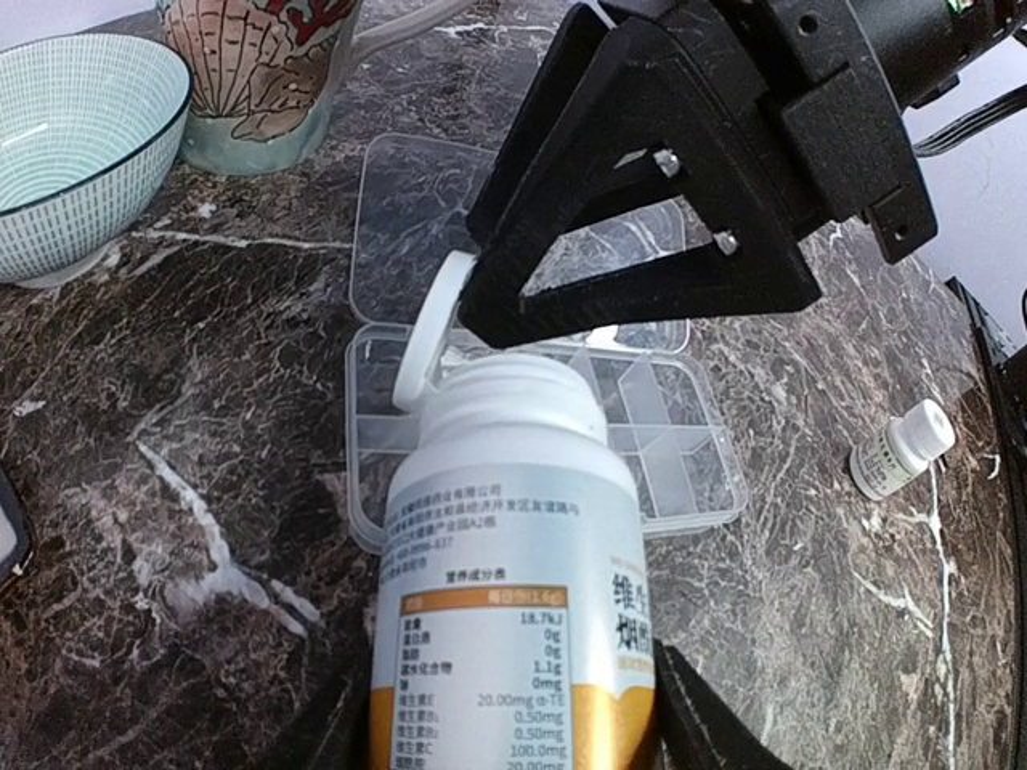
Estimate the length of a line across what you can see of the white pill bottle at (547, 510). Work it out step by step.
Real size ≈ 4.4 cm
Opposite edges: (385, 510), (639, 510)
Size in the image = 639 − 385 = 254 px
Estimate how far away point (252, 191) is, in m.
0.196
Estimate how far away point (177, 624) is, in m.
0.110
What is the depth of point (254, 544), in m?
0.129
